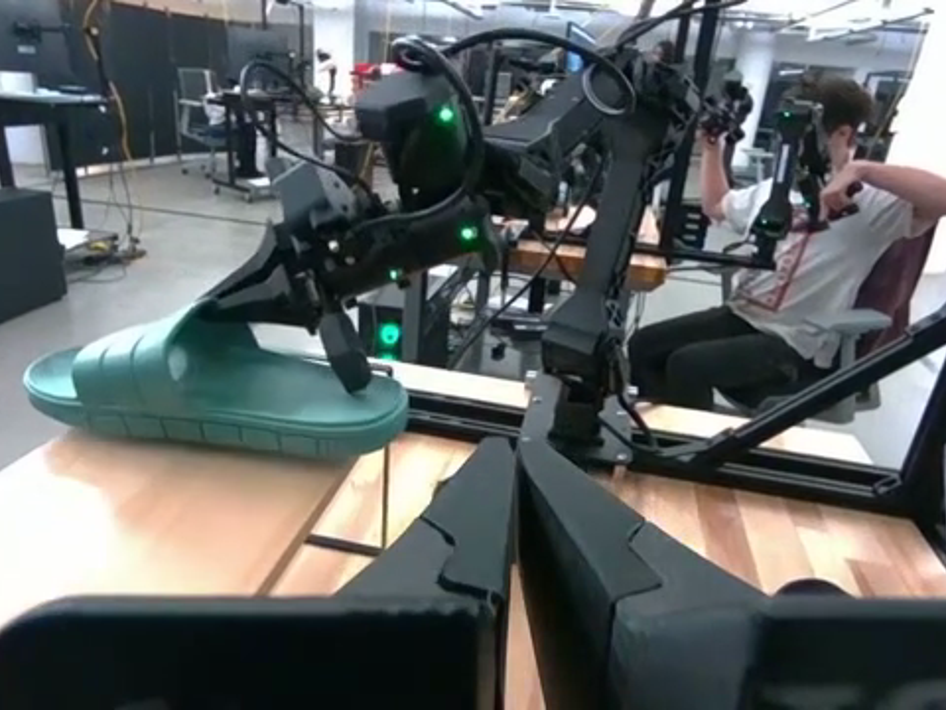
what sideways move puts the gripper in line with the slide located at (196, 397) (centimetres)? Reply in plain English.
=> Centering the tool tip on the slide located at (196, 397) calls for a sideways translation of 19.0 centimeters to the left.
How far away along the pointing direction is the slide located at (196, 397) from the gripper fingertips (centimetres)? Reply in plain English.
=> The gripper's remaining advance to be level with the slide located at (196, 397) is 29.3 centimeters.
